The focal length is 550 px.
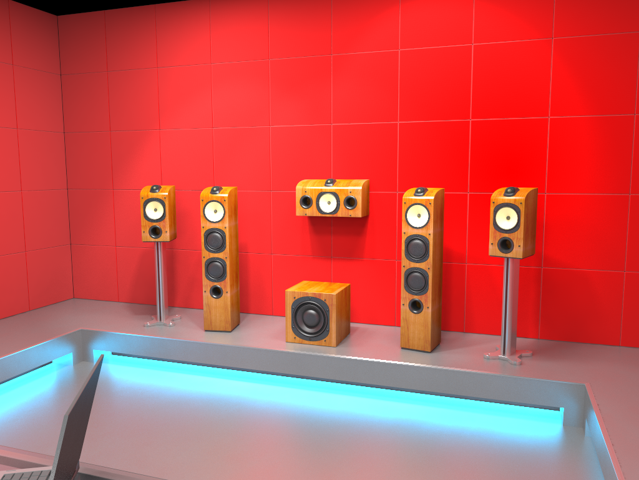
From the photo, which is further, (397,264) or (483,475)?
(397,264)

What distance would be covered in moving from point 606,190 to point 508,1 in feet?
4.57

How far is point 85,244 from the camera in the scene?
4.99 metres

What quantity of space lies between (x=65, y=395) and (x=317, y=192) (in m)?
2.13

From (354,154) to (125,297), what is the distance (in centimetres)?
243

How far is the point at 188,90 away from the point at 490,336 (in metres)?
3.00

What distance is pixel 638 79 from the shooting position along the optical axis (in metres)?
3.44

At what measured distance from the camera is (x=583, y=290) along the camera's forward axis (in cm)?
369

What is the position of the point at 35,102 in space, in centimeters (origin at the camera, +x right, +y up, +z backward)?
(-237, 115, -462)

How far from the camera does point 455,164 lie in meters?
3.86

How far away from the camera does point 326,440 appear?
2.91 m

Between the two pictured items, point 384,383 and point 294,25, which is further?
point 294,25

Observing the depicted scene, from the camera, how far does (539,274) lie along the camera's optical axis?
377cm

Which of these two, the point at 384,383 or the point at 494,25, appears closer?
the point at 384,383

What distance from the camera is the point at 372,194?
4.08 metres

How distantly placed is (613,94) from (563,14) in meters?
0.60

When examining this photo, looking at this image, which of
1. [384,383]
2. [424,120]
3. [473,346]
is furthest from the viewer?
[424,120]

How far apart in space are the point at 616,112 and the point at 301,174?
7.12ft

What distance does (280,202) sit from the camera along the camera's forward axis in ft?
14.2

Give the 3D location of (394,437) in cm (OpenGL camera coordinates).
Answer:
(40, -105, -294)

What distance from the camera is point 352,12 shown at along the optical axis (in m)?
3.97

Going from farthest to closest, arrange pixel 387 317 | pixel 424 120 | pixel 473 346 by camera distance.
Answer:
pixel 387 317 → pixel 424 120 → pixel 473 346

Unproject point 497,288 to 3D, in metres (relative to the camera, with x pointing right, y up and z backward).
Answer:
(1.24, -0.34, -3.87)
